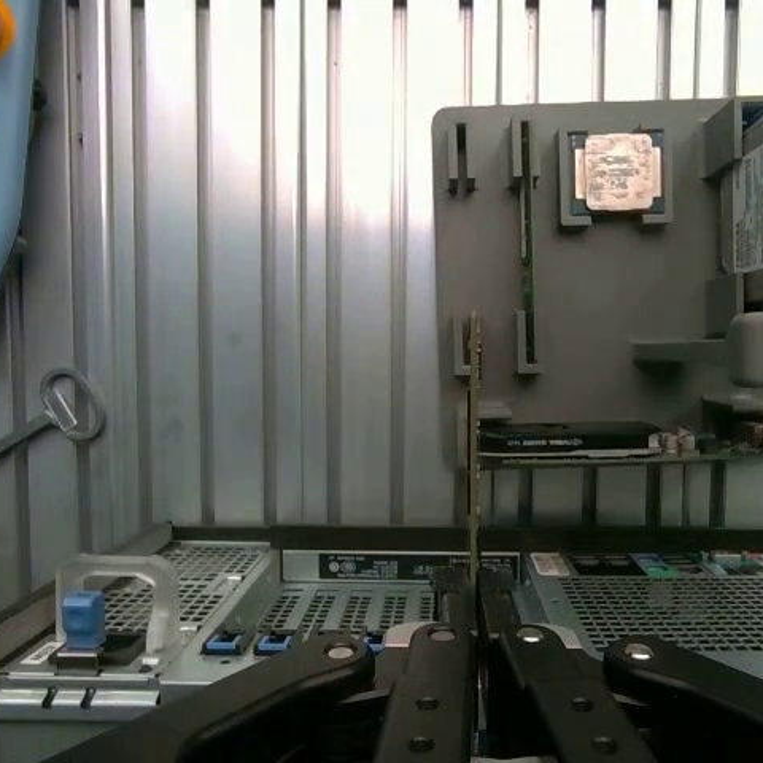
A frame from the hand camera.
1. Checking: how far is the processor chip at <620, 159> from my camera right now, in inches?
13.8 inches
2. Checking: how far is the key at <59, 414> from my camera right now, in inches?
14.9 inches
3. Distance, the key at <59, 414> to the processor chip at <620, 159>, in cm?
36.5 centimeters
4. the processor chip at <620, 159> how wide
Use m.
0.043 meters
